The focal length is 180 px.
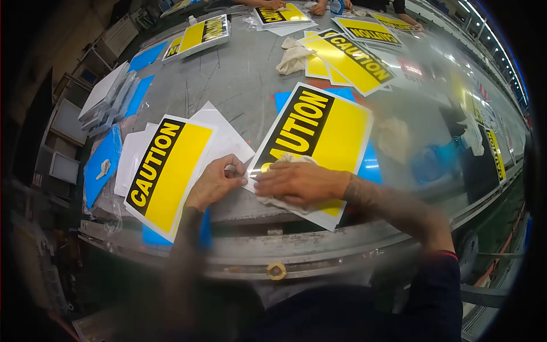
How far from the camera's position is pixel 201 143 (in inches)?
18.63

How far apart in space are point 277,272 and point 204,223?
21.6 cm

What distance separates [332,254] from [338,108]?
1.256 ft

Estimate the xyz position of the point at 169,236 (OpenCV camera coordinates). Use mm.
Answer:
(-269, 175, 400)

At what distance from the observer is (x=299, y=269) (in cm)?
34.9

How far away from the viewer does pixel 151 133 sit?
0.506 meters

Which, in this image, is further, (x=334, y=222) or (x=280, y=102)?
(x=280, y=102)

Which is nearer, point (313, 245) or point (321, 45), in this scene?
point (313, 245)

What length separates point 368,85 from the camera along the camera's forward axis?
46.8cm

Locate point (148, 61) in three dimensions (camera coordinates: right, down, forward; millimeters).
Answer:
(-704, -655, 689)

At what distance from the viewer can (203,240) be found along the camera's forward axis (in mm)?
389

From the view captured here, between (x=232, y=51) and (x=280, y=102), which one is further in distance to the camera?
(x=232, y=51)

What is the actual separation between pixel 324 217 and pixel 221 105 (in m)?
0.433

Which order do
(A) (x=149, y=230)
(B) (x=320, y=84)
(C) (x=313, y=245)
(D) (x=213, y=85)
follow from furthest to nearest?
(D) (x=213, y=85), (B) (x=320, y=84), (A) (x=149, y=230), (C) (x=313, y=245)

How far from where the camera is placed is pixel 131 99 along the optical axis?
59.5 cm

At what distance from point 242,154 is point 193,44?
1.957 feet

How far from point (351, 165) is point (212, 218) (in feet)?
1.204

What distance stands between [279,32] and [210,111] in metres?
0.513

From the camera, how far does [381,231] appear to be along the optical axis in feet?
1.126

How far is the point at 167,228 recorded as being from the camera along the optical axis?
413 millimetres

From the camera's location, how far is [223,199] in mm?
421

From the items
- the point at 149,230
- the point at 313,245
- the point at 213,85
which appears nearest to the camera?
the point at 313,245

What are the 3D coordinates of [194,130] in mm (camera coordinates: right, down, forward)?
(-224, -128, 489)
